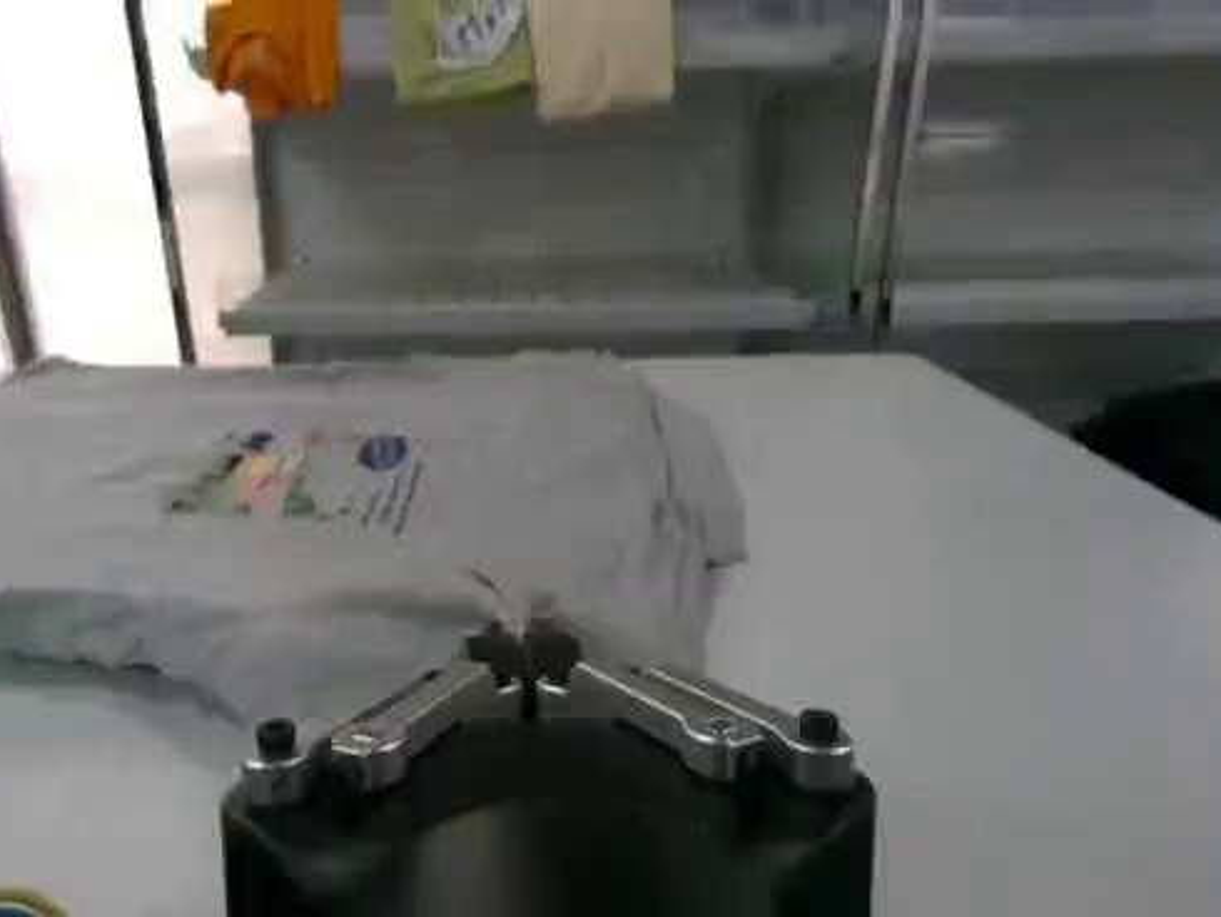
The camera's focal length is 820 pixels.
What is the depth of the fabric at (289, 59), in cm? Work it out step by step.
Physical size ≈ 17.9 cm
Edges: (208, 59), (337, 59)
Size in pixels = 337 - 208 = 129 px
Distance = focal length × physical size / size in pixels = 820 × 17.9 / 129 = 113.8 cm
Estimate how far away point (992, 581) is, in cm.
35.9
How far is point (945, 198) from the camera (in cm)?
152.7
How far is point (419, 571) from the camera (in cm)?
35.7
